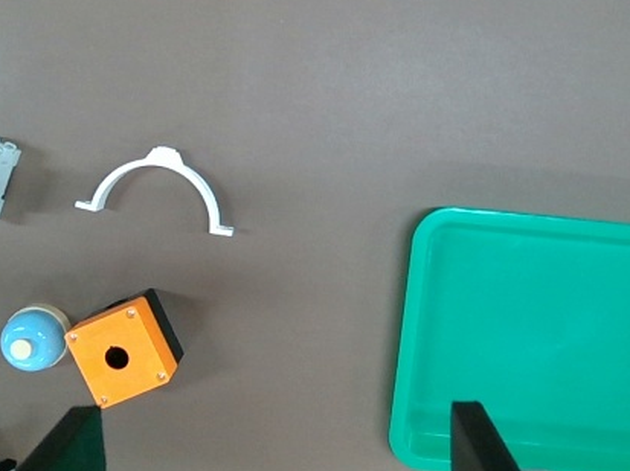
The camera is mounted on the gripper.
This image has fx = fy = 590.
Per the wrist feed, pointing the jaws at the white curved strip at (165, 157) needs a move up.
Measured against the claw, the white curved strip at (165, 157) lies left.
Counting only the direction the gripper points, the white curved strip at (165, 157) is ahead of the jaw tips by 40.6 centimetres.
